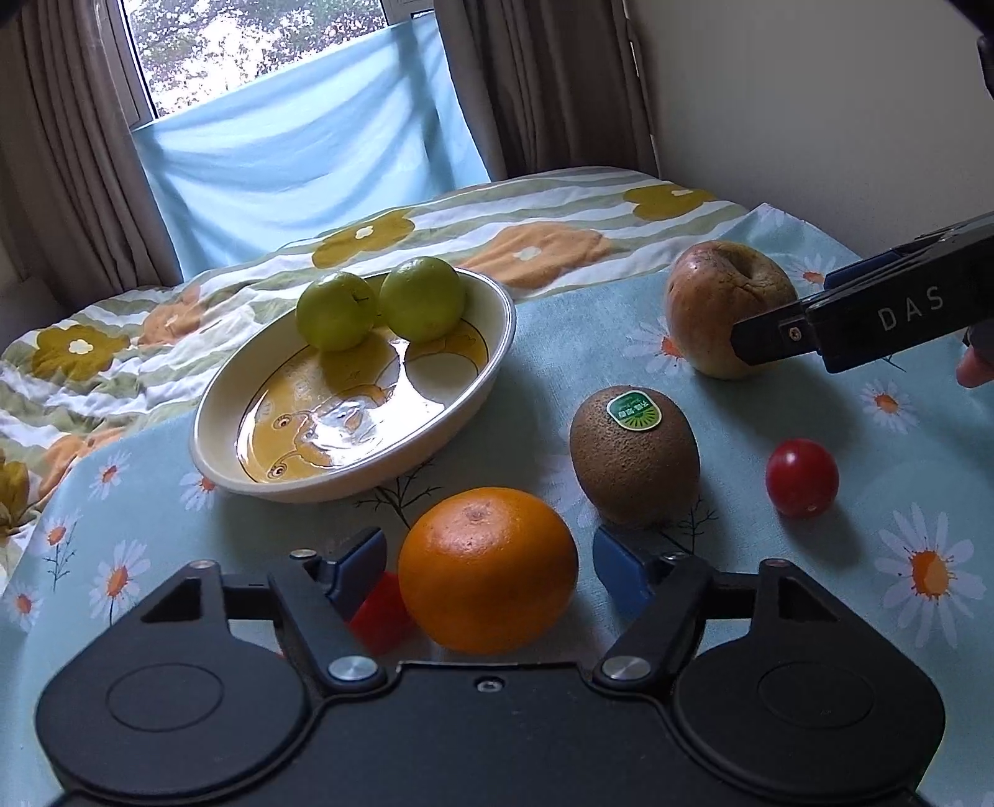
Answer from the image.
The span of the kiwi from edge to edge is 48 millimetres.
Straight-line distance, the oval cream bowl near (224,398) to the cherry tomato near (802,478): 310 millimetres.
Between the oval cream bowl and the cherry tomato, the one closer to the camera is the cherry tomato.
